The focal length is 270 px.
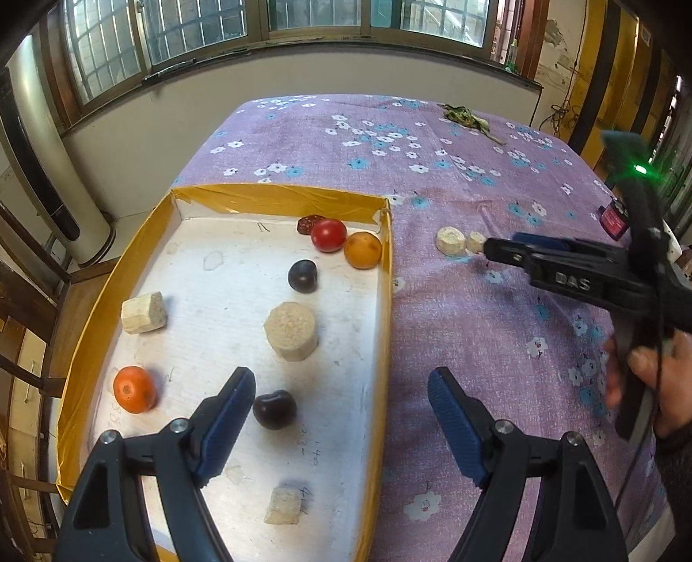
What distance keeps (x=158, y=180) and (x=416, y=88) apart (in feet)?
4.95

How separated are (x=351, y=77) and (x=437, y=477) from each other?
1.33m

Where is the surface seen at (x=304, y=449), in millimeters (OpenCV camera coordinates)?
(-26, 109, 150)

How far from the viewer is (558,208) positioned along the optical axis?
322mm

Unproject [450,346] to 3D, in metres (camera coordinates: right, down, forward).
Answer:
(0.082, 0.050, 0.197)

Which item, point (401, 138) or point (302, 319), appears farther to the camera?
point (401, 138)

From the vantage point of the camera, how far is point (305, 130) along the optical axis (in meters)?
0.40

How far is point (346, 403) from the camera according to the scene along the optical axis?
170 millimetres

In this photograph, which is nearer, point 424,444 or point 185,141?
point 424,444

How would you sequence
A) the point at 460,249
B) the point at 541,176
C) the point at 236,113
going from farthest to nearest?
1. the point at 236,113
2. the point at 541,176
3. the point at 460,249

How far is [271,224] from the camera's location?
26.2 cm

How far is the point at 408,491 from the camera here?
13.4 centimetres

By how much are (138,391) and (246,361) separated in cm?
8.7

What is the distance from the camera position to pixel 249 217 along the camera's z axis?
264 millimetres

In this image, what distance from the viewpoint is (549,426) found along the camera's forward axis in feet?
0.50

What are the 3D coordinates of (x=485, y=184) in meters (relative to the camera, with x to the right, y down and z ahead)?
(0.195, -0.137, 0.329)

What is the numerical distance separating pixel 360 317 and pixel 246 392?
12.4cm

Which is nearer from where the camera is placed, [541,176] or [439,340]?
[439,340]

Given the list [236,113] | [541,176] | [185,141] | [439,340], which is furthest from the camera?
[185,141]

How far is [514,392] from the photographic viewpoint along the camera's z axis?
0.17 metres

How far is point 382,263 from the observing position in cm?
22.4

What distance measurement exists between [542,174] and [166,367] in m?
0.61

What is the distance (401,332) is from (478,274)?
0.334 ft
